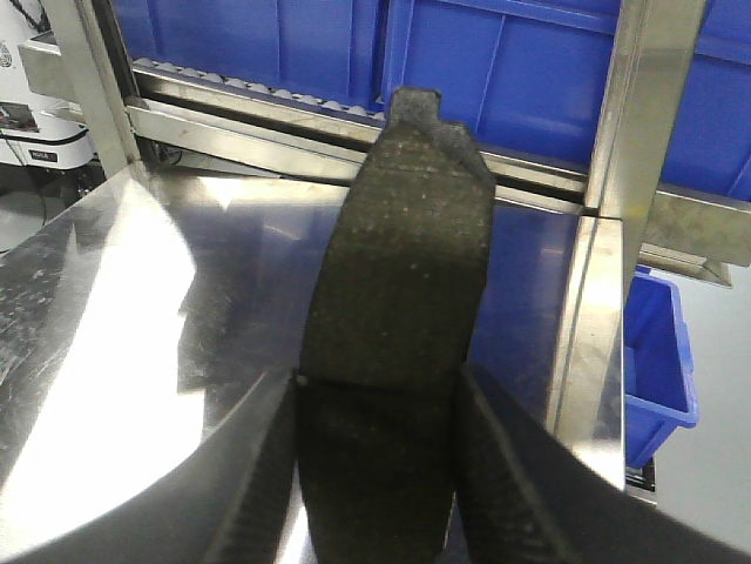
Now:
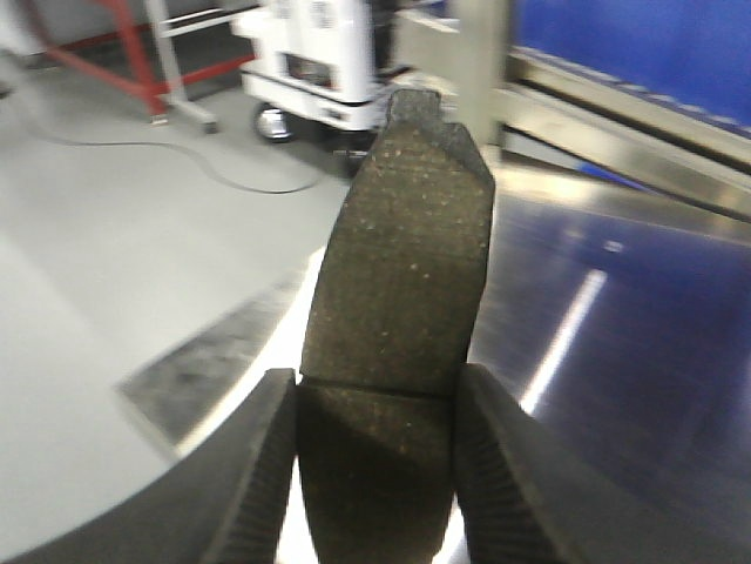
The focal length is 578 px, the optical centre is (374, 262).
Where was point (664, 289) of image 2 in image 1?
[285, 259]
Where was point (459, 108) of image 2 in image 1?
[93, 129]
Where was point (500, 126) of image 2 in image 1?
[144, 141]
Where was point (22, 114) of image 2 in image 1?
out of view
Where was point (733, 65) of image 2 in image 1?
[327, 53]
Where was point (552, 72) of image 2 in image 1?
[175, 82]
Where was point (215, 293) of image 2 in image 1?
out of view
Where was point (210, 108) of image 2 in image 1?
out of view
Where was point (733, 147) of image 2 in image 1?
[336, 124]
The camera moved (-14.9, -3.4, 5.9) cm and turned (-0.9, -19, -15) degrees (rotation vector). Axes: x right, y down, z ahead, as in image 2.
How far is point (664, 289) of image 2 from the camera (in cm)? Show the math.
Same point in image 1: (285, 259)
Lens distortion: small
Without the rotation = (285, 259) rotated by (0.9, 19, 15) degrees = (481, 252)
Parallax in x = 481 - 664 = -183 px
Pixels from centre = 481 - 374 = 107 px
Depth = (focal length × move right - pixels from centre × move ahead) / parallax = (578 × (-14.9) - 107 × 5.9) / (-183) = (-8612.2 - 631.3) / (-183) = -9243.5 / (-183) = 50.5 cm
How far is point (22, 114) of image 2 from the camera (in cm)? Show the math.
Same point in image 1: out of view, so can't triangulate
Estimated depth ≈ 303.9 cm
